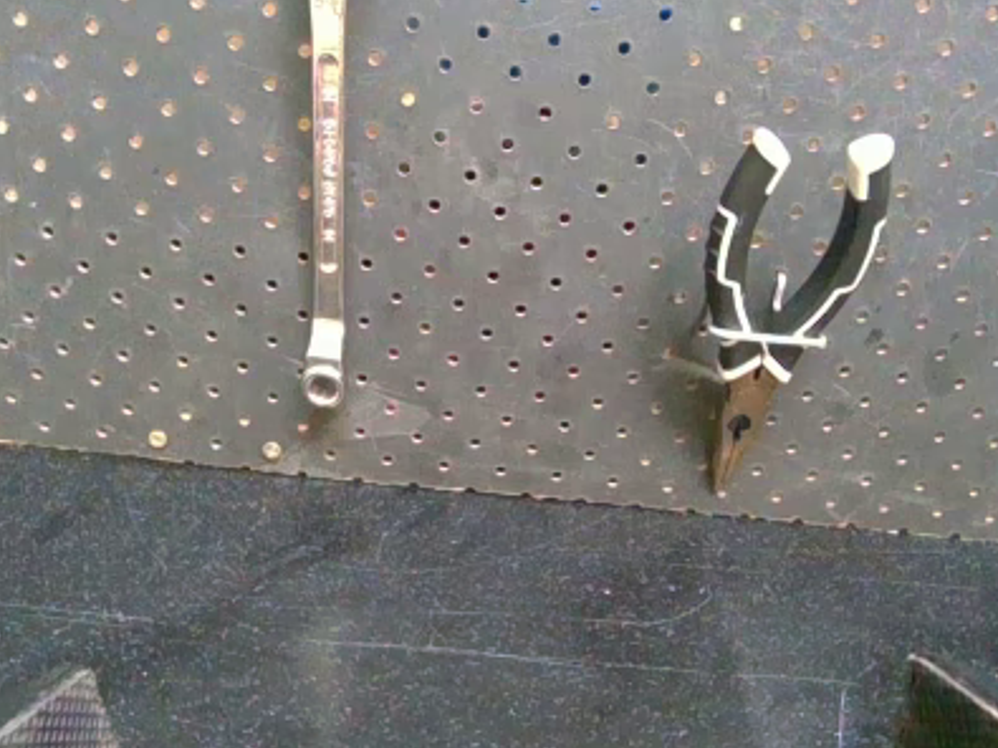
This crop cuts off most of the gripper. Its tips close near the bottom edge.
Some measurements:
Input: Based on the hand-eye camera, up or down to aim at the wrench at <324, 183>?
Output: Up
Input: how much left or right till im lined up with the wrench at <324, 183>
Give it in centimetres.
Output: Left 7.6cm
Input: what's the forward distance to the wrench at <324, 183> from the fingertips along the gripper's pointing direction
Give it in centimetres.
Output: ~24.2cm
